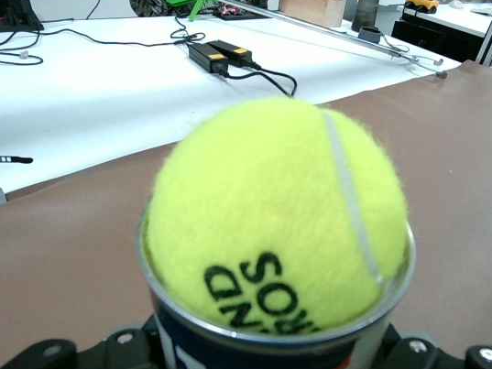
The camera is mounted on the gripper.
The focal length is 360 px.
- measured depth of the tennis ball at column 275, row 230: 3 in
